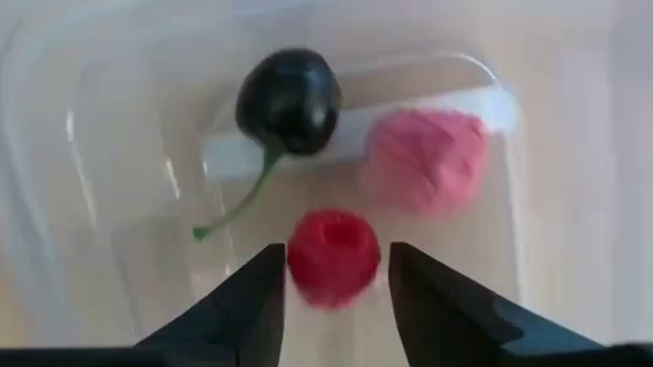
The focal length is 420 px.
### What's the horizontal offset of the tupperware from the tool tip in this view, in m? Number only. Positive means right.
-0.079

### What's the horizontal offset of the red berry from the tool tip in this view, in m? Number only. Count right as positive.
-0.002

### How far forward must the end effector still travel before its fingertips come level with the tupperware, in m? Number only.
0.014

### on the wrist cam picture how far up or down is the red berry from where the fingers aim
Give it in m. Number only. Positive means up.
0.006

